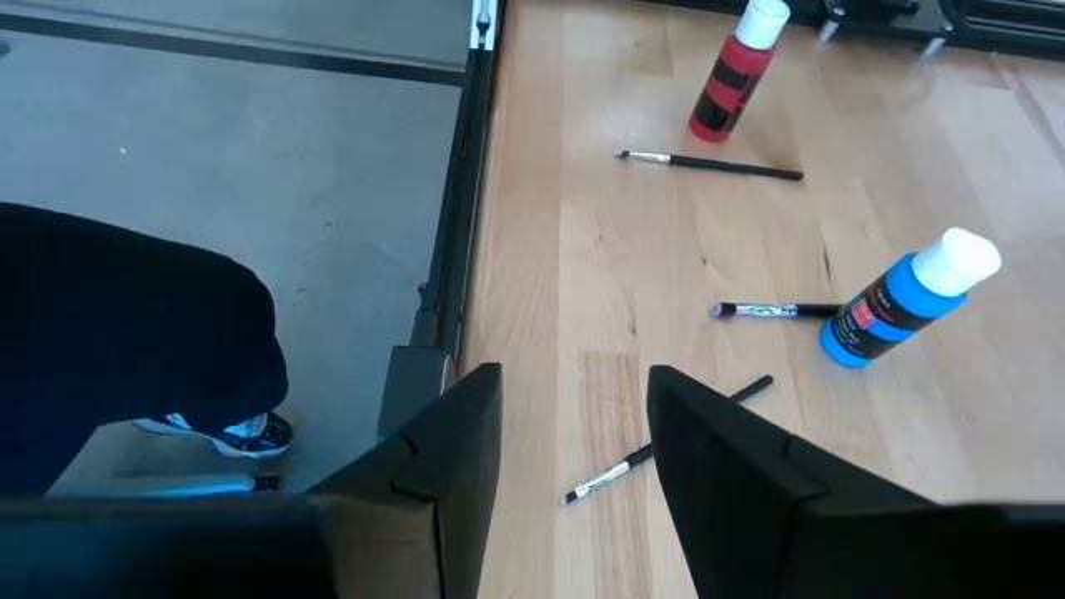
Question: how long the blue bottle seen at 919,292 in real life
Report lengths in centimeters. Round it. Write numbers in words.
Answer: Ten centimetres.

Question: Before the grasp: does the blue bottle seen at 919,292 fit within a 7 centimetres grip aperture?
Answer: Yes.

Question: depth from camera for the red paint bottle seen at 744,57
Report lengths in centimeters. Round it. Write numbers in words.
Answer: Thirty-five centimetres.

